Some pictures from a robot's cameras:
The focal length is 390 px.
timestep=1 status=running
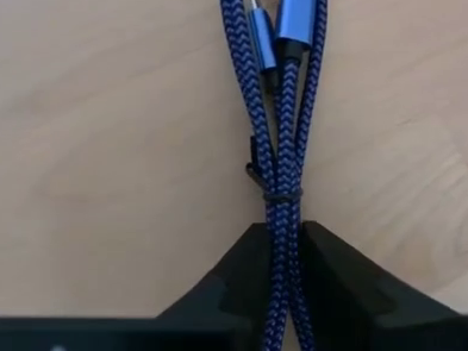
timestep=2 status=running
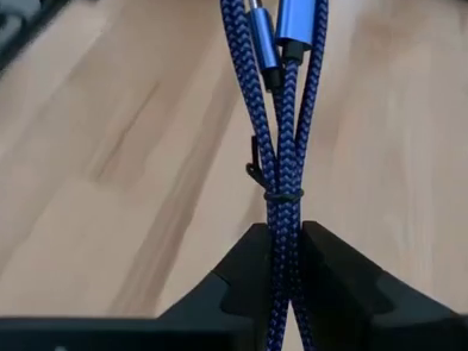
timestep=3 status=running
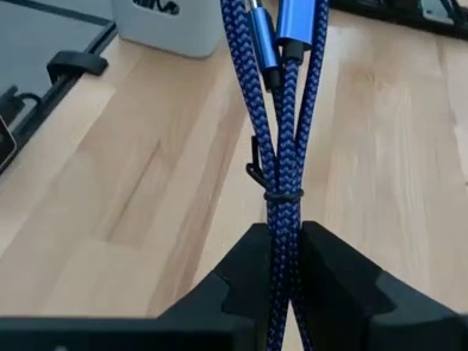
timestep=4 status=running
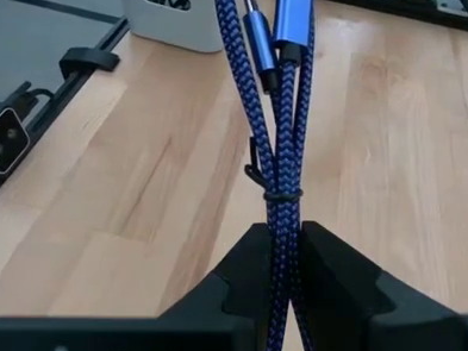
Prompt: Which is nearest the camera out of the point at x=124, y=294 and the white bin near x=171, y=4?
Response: The point at x=124, y=294.

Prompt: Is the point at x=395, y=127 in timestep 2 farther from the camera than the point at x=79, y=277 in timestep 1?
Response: Yep.

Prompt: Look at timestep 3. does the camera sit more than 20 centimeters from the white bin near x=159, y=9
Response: Yep.

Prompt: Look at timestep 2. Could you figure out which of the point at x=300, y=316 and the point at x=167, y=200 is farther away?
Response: The point at x=167, y=200.

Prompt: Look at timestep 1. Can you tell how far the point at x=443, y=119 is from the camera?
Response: 10.7 centimeters.

